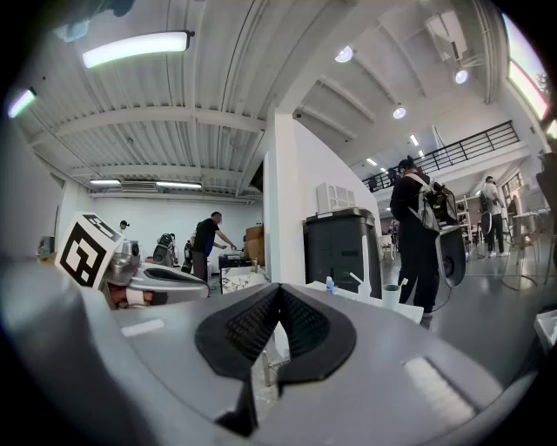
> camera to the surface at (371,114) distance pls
3.95 m
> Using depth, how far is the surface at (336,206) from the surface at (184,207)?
4.23 m
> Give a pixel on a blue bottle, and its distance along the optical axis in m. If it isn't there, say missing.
(330,283), 0.71 m
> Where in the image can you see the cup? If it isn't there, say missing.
(391,293)
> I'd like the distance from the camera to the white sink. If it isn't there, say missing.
missing
